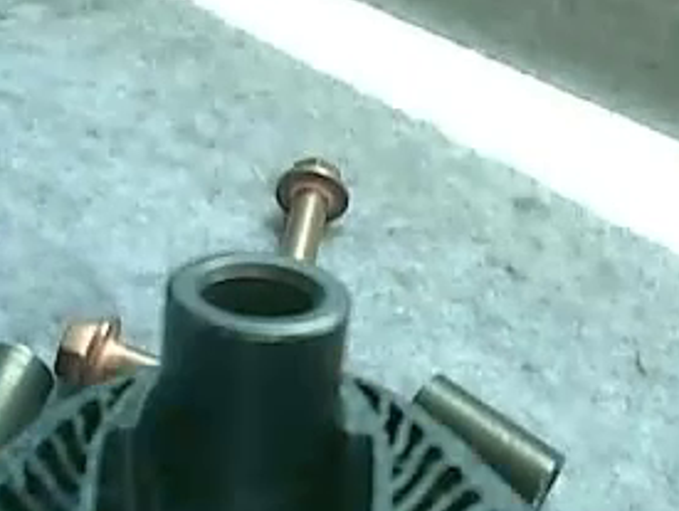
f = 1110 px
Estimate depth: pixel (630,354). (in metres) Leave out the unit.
0.299

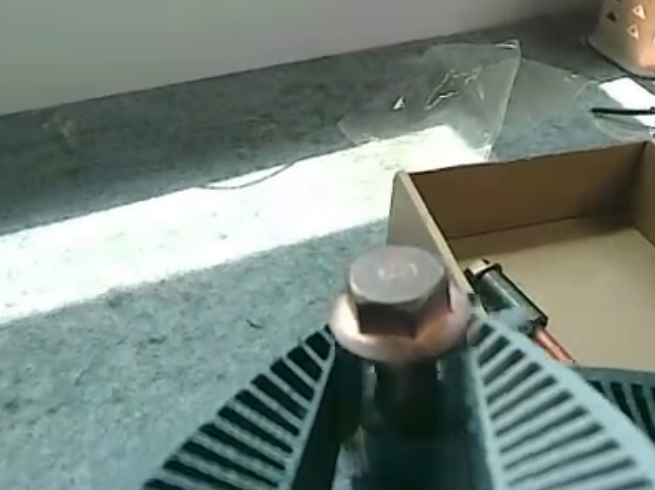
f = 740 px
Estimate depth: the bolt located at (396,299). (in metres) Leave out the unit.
0.110

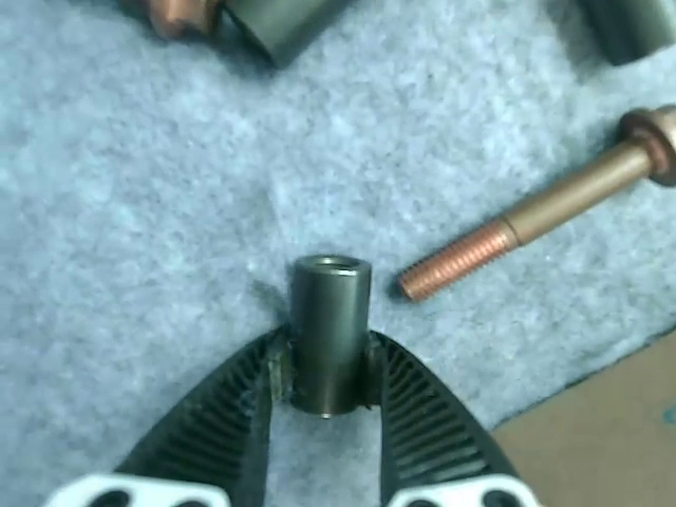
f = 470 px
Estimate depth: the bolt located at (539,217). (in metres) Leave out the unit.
0.112

